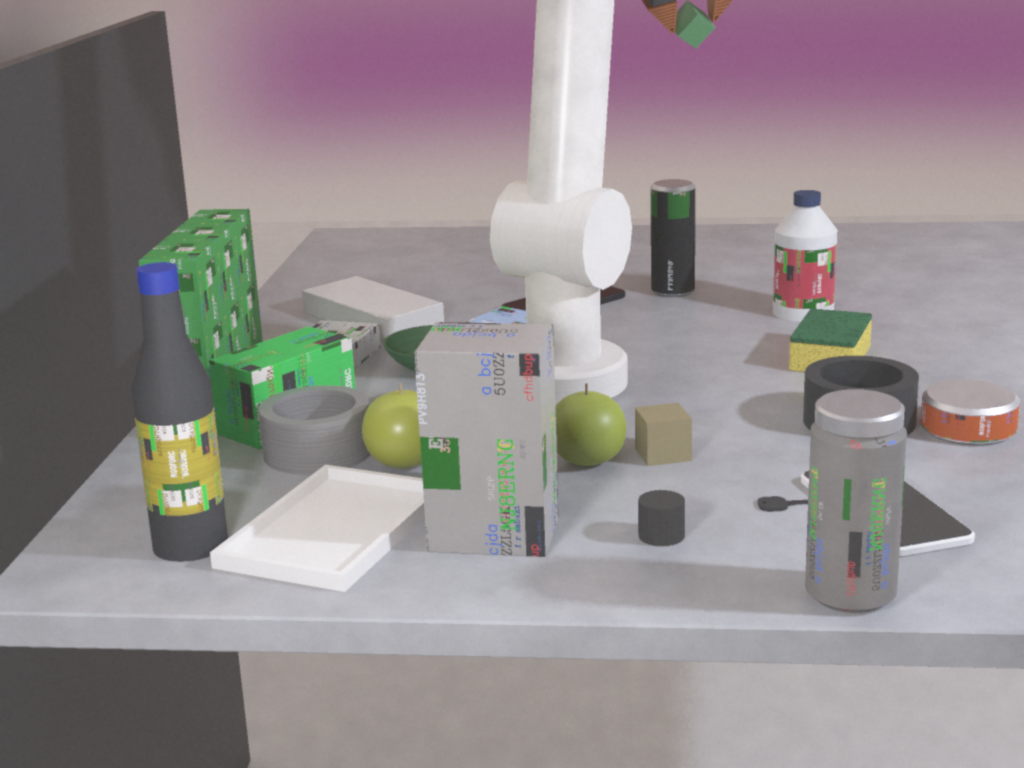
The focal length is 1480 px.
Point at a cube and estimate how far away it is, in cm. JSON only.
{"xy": [692, 24], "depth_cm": 159.0}
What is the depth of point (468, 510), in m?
1.145
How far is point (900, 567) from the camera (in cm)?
111.2
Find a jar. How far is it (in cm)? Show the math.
Position in the image: (855, 500)
Edge pixels: (847, 612), (861, 390)
Apparent span = sqrt((861 - 847)^2 + (612 - 390)^2) = 222 px
True span ≈ 15.6 cm
Depth = focal length * true span / apparent span = 1480 * 15.6 / 222 = 104.0 cm
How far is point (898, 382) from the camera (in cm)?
134.4
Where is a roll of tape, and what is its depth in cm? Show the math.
Position in the image: (315, 436)
Edge pixels: (261, 434), (361, 425)
Apparent span = sqrt((361 - 261)^2 + (434 - 425)^2) = 100 px
True span ≈ 9.0 cm
Depth = focal length * true span / apparent span = 1480 * 9.0 / 100 = 133.2 cm
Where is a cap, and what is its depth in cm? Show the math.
Position in the image: (661, 518)
Edge pixels: (661, 490), (661, 545)
Apparent span = 545 - 490 = 55 px
True span ≈ 4.4 cm
Depth = focal length * true span / apparent span = 1480 * 4.4 / 55 = 118.4 cm
